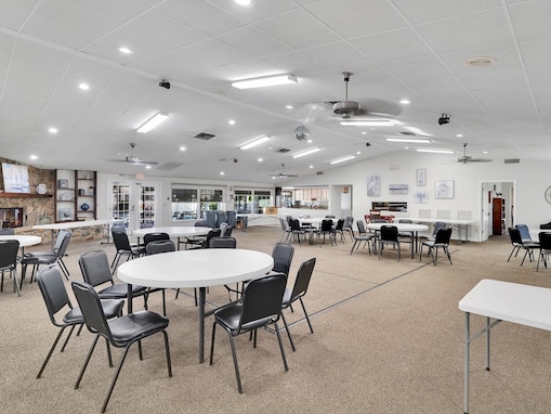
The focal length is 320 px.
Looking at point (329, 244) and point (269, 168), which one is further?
point (269, 168)

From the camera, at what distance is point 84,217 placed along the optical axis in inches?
444

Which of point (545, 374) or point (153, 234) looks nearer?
point (545, 374)

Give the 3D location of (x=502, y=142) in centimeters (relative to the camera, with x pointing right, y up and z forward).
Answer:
(530, 150, 701)

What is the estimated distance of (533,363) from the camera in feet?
8.73

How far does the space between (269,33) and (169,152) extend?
761 centimetres

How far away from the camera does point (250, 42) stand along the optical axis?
3.11 m

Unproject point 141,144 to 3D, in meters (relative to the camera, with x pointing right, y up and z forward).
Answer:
(-3.57, 1.68, 8.75)

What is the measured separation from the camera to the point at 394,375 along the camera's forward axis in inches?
99.6

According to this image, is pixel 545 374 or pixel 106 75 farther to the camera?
pixel 106 75

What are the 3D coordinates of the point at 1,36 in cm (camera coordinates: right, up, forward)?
(-281, 176, 343)

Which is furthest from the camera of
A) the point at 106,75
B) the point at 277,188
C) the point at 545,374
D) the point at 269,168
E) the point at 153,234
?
the point at 277,188

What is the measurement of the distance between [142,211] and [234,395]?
38.7 feet

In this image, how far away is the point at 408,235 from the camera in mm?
7791

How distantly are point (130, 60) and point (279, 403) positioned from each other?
400 cm

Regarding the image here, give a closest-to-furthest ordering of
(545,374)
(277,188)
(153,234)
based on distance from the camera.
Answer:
(545,374) → (153,234) → (277,188)

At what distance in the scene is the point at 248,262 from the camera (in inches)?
123

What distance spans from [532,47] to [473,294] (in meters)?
2.09

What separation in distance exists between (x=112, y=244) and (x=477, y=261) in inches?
394

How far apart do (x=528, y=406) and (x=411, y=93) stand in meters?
3.62

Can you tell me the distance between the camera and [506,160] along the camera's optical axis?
994 cm

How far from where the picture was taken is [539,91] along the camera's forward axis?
3408 millimetres

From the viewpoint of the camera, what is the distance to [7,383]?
2.59 m
